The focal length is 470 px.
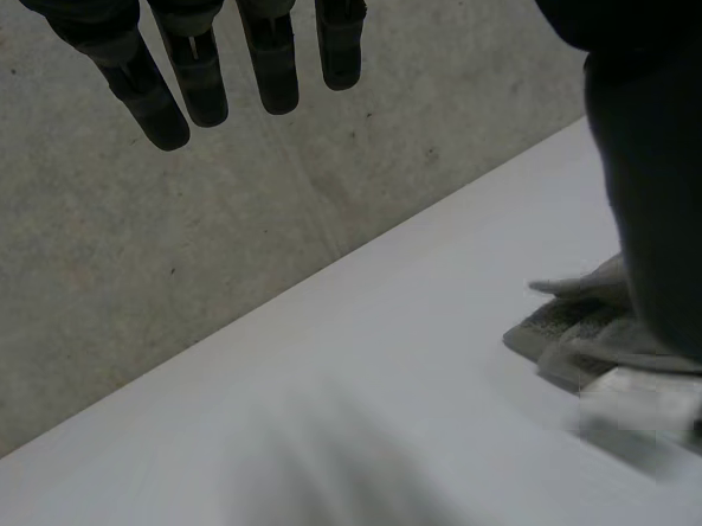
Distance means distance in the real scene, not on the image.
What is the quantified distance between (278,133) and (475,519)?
20.93 inches

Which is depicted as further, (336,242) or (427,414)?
(336,242)

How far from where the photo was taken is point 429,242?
23.03 inches

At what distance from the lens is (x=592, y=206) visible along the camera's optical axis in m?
0.476

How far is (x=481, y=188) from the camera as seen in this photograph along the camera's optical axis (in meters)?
0.701

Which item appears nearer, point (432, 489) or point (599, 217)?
point (432, 489)

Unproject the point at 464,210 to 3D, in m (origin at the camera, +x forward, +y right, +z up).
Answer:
(0.640, 0.157, 0.073)

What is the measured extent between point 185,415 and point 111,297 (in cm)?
21.7

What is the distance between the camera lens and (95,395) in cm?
57.5

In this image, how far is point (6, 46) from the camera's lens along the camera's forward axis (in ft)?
1.620

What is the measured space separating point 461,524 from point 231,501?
0.514 ft

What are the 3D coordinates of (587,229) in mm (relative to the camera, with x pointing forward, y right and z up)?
(434, 223, 32)

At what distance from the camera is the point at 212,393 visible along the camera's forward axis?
454mm

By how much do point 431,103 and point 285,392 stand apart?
515mm

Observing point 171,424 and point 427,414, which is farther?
point 171,424

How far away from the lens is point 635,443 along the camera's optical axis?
0.216 metres

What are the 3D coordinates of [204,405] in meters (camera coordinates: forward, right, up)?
(0.437, -0.138, -0.134)

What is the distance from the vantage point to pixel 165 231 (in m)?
0.585

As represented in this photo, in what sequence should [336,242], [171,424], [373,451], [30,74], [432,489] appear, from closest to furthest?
[432,489]
[373,451]
[171,424]
[30,74]
[336,242]

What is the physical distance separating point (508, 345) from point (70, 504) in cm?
37.5

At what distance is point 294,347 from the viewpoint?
46.9 centimetres

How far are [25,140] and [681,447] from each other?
633 millimetres

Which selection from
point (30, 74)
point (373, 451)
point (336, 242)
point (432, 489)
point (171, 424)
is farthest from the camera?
point (336, 242)
